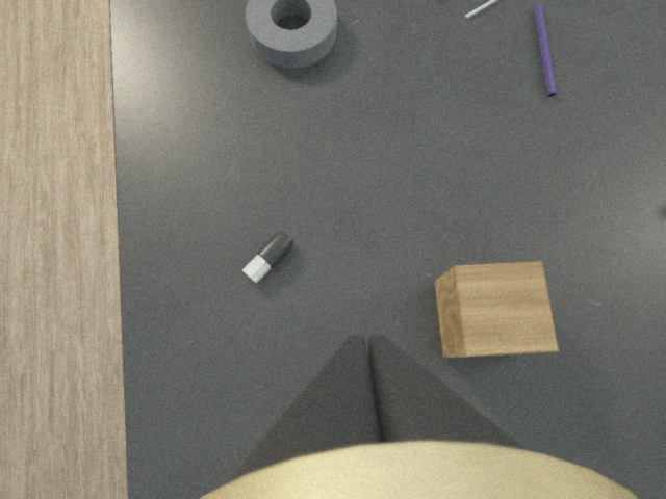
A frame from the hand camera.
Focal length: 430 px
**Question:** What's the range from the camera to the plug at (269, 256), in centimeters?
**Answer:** about 28.5 centimetres

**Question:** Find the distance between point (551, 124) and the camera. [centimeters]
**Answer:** about 32.8 centimetres

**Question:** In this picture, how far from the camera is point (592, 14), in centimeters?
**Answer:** about 35.4 centimetres

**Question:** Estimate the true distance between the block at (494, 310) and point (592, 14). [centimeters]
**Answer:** about 28.6 centimetres

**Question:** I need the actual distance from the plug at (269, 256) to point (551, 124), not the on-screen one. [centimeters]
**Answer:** about 23.8 centimetres

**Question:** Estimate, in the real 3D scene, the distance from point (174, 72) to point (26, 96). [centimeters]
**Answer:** about 108.4 centimetres

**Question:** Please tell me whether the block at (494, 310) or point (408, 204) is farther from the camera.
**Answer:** point (408, 204)

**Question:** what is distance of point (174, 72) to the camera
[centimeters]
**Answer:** about 33.8 centimetres

